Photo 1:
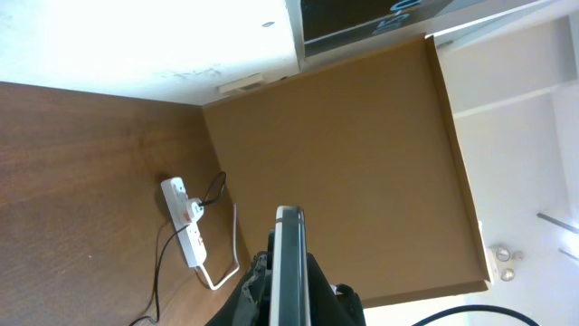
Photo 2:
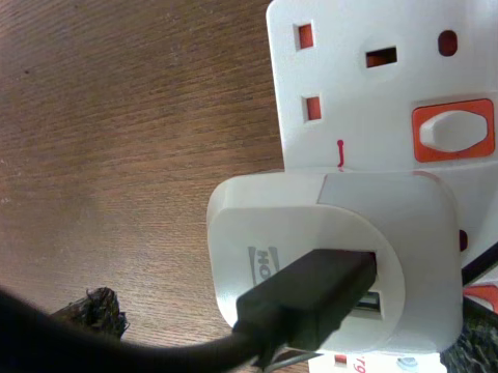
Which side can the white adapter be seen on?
Right.

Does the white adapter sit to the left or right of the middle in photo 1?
Left.

